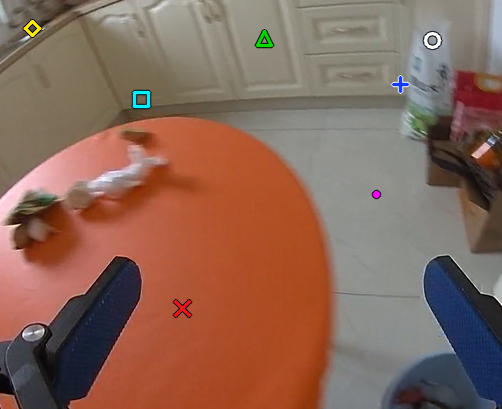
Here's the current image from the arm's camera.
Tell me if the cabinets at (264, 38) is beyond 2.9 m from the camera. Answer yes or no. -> no
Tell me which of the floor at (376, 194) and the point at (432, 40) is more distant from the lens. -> floor at (376, 194)
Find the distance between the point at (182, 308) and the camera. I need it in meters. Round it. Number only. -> 0.3
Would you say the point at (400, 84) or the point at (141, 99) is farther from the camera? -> point at (141, 99)
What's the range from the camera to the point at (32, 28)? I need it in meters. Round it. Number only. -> 1.8
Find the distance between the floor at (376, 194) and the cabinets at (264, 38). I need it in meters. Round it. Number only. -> 0.8
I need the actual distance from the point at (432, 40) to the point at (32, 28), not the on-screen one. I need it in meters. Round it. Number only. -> 2.4
